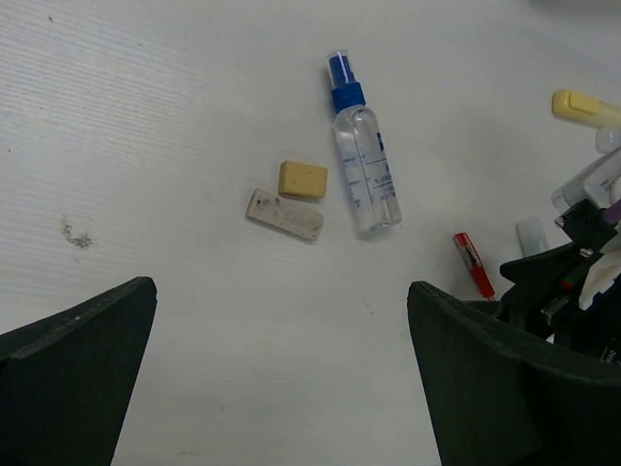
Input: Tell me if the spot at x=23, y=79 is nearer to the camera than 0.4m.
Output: Yep
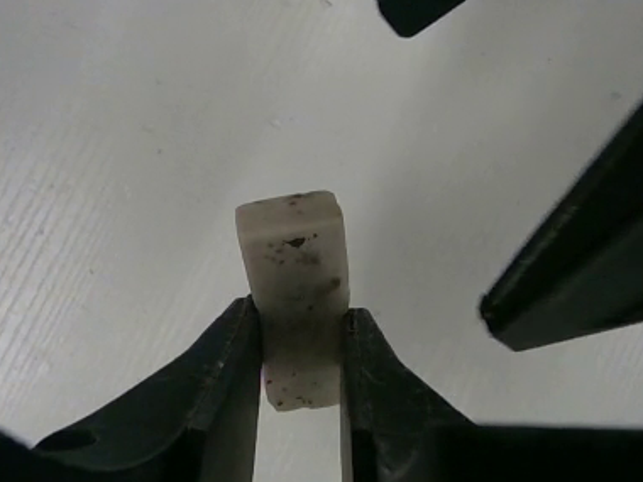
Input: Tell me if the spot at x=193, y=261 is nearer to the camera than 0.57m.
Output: Yep
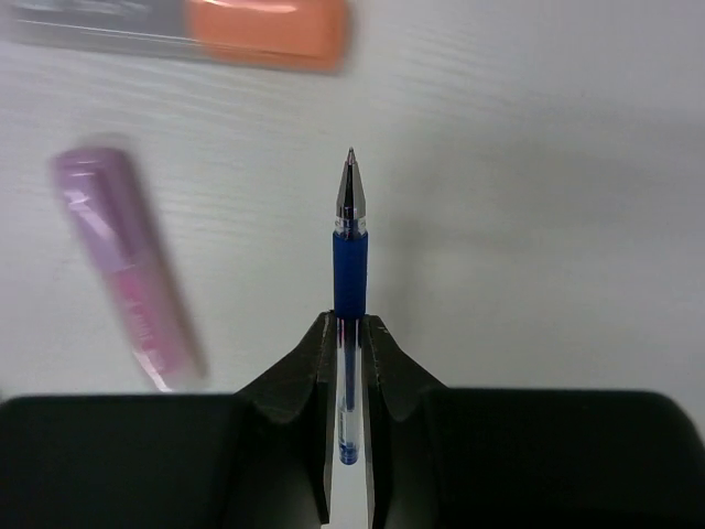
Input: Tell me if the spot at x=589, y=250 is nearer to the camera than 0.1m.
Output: Nope
